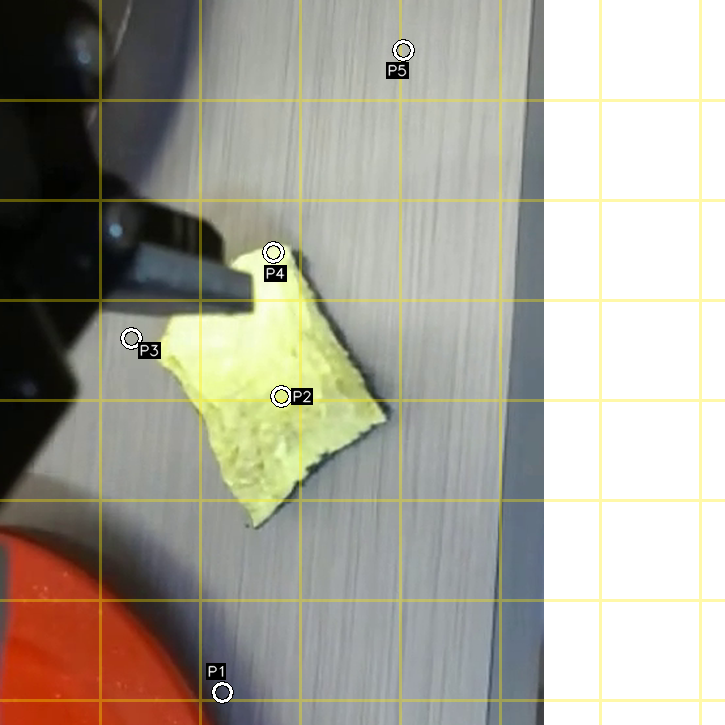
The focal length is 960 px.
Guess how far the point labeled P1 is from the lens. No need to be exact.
Estimated at 29 cm.
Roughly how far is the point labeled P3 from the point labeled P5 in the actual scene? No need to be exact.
They're about 13 cm apart.
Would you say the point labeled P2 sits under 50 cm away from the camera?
yes
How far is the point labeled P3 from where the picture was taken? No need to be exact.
That's 33 cm.
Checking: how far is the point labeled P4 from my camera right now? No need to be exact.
That's 29 cm.
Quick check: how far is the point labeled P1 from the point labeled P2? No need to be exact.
9 cm
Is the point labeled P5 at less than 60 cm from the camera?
yes
